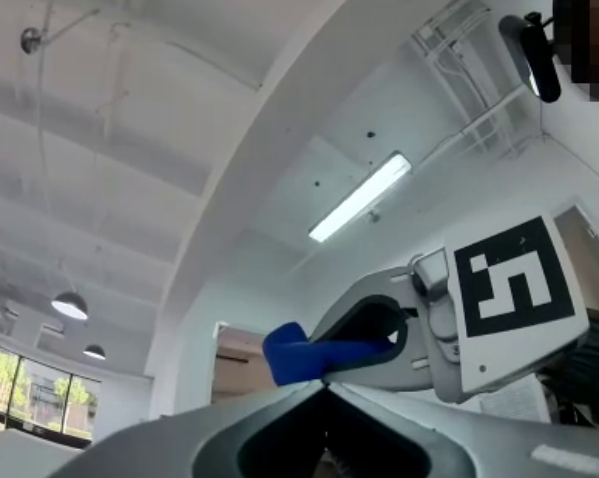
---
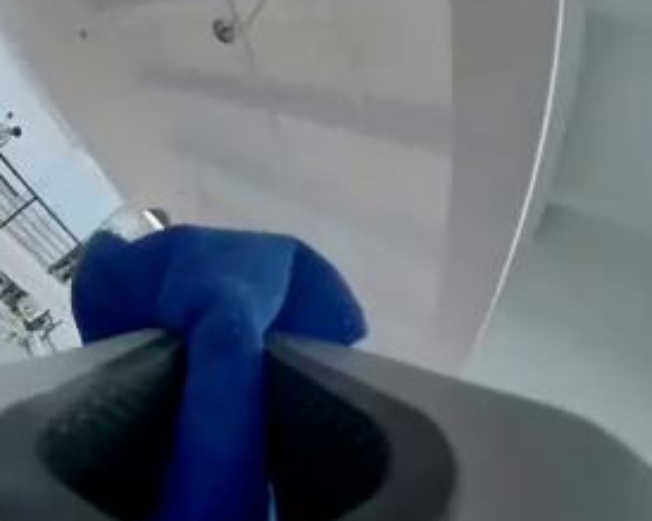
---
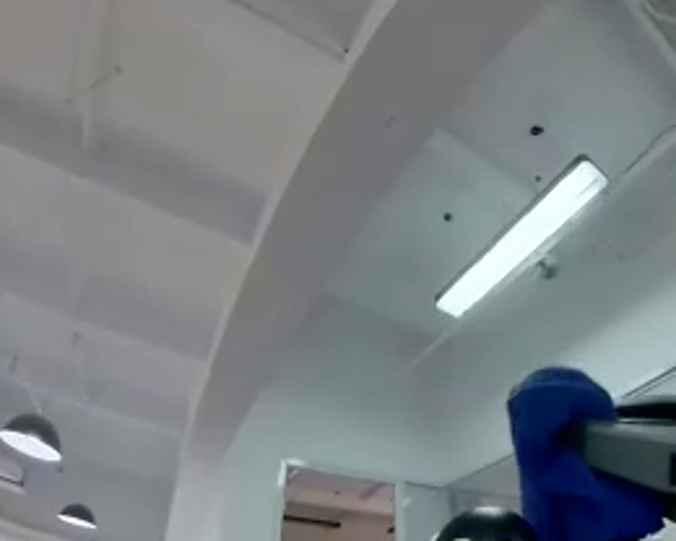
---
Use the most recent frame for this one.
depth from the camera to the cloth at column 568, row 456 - 0.2 m
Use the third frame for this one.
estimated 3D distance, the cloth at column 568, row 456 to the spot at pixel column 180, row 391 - 4.0 m
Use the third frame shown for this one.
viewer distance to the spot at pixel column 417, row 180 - 2.7 m
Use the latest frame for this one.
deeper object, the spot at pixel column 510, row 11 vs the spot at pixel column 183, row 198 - the spot at pixel column 183, row 198
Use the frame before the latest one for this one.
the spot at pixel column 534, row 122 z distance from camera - 0.7 m
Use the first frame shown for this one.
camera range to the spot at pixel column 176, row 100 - 1.9 m
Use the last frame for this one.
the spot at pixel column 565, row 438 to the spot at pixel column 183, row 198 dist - 2.8 m
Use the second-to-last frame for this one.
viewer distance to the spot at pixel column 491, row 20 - 0.6 m
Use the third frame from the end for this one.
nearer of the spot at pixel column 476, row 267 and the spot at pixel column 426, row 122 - the spot at pixel column 476, row 267
